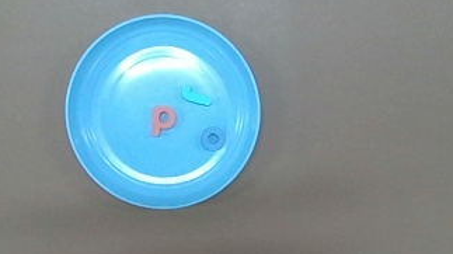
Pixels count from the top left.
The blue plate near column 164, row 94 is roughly 19.7 cm across.
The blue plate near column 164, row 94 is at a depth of 56.8 cm.
